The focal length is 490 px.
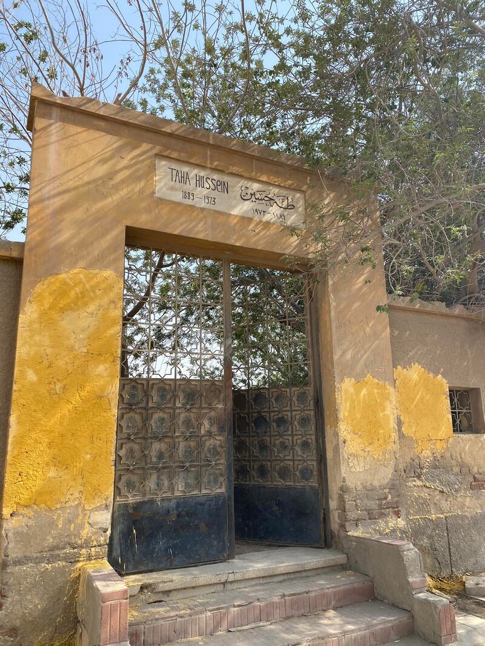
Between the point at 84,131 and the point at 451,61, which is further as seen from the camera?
the point at 451,61

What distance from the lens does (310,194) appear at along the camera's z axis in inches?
214

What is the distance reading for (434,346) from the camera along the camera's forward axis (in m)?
6.07

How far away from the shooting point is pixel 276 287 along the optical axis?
18.8 feet

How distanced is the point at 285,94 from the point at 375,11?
131 cm

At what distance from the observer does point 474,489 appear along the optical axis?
590cm

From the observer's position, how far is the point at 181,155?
468 centimetres

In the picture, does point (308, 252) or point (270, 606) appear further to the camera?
point (308, 252)

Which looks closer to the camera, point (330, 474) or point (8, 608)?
point (8, 608)

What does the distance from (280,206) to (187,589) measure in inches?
145

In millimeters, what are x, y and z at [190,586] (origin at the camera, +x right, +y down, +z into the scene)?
(-408, 2048, 3832)

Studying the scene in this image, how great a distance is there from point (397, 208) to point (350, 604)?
3903mm

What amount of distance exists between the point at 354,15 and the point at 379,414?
445cm

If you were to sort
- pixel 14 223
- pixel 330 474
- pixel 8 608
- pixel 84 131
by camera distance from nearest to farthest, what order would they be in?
1. pixel 8 608
2. pixel 84 131
3. pixel 330 474
4. pixel 14 223

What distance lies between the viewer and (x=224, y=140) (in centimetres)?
491

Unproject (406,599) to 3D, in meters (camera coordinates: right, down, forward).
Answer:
(1.34, 2.27, 4.04)

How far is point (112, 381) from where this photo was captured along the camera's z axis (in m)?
3.97

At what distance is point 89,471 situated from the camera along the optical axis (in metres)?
3.75

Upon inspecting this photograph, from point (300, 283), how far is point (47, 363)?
290cm

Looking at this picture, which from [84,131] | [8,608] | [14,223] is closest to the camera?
[8,608]

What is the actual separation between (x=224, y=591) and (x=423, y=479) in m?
2.74

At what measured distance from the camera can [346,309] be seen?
534 cm

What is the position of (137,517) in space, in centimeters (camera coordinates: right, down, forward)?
(-87, 162, 410)
